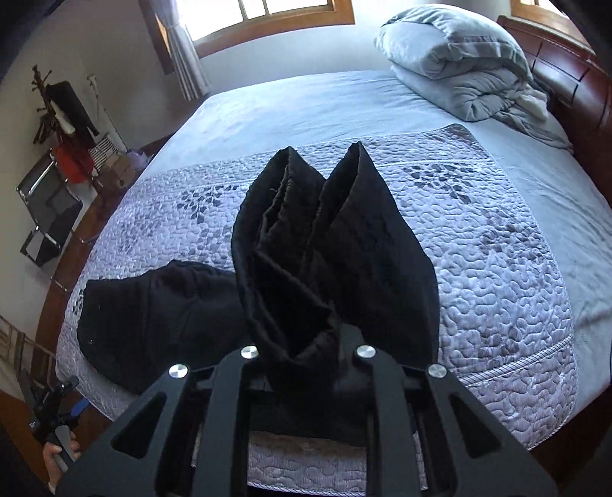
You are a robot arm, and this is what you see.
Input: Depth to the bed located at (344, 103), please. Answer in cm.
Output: 83.3 cm
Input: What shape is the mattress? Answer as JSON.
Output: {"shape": "rectangular"}
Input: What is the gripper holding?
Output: black cloth or clothing
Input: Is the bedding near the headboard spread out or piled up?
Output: piled up
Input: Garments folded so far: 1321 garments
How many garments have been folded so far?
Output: So far, 1321 garments have been folded.
